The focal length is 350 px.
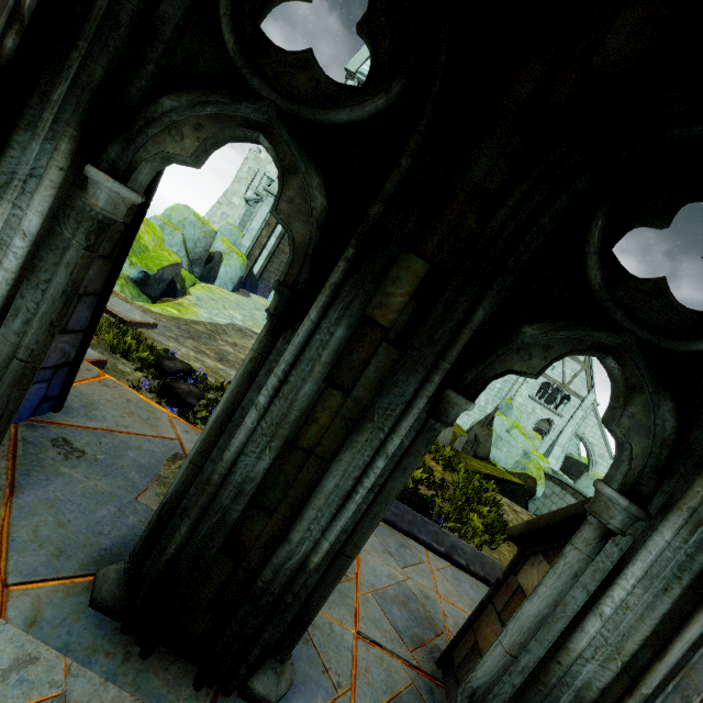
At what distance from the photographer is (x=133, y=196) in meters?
1.92

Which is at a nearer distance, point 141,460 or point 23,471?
point 23,471

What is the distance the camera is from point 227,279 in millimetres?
18047

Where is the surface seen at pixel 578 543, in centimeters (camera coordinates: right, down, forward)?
(133, 112, 206)

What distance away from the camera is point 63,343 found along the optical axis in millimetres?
2924

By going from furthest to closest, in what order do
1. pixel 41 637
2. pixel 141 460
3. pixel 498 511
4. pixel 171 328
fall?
pixel 171 328, pixel 498 511, pixel 141 460, pixel 41 637

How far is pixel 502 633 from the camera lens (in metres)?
2.16

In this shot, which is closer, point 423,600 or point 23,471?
point 23,471

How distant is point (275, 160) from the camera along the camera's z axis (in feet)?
6.12

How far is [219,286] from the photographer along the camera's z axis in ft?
59.1

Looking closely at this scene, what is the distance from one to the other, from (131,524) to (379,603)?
2.39 metres

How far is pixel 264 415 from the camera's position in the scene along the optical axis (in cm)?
189

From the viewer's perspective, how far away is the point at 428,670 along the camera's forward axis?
3.05 metres

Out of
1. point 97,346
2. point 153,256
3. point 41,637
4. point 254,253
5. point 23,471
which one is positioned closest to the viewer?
point 41,637

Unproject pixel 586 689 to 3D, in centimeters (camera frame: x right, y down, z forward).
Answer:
(130, 187, 194)

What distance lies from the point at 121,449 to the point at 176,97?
9.88 feet

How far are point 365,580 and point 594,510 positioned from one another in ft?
8.14

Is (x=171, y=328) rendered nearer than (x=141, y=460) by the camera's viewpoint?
No

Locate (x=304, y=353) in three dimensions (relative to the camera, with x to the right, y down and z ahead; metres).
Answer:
(-0.25, 0.01, 1.85)

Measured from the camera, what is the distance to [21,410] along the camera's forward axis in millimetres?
2922

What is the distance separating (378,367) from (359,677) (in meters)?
2.52

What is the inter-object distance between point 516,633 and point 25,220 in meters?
3.57

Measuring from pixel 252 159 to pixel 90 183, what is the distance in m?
52.4
